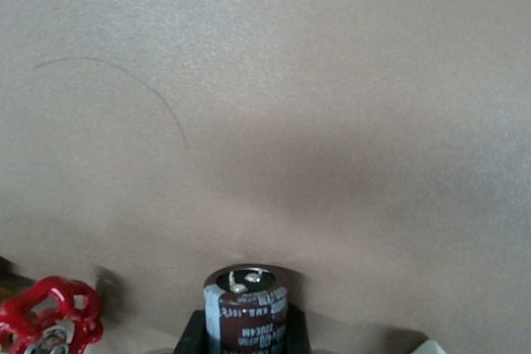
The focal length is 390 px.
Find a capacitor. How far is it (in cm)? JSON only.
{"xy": [246, 340], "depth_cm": 13.1}
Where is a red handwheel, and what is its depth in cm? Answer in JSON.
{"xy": [32, 343], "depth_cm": 12.8}
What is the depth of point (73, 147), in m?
0.152
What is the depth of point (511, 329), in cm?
15.0
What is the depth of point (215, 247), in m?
0.155
